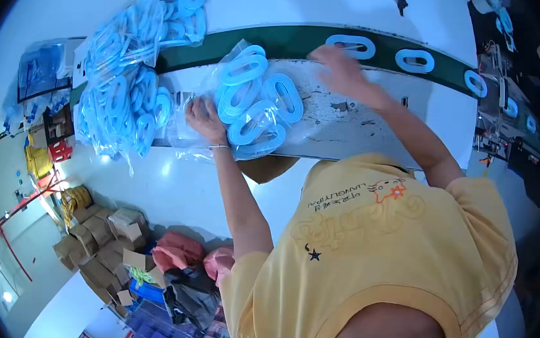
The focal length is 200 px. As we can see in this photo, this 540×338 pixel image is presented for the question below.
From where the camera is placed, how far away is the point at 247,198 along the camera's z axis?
1.391 feet

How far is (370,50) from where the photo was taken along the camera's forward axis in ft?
1.189

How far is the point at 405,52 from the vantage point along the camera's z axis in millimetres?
344

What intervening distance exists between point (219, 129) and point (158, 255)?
6.141 ft

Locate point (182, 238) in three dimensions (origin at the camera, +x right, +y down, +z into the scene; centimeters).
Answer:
(-96.0, 75.5, 192.7)

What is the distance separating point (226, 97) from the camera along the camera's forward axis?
44.3 cm

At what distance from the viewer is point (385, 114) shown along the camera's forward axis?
312 mm

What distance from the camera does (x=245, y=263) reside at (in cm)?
29.2

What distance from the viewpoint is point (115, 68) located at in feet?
1.256

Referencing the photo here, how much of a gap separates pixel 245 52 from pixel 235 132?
19.6cm

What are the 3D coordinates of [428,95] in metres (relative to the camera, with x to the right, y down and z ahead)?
(0.382, -0.179, 0.340)

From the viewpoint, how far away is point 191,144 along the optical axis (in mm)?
511

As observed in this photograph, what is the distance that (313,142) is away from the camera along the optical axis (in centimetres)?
46.9

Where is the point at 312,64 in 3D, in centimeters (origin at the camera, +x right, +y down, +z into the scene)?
(9.8, -24.2, 40.9)

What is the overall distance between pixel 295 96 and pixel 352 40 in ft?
0.664

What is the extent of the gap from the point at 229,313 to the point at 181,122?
1.661ft

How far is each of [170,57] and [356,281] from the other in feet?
2.312
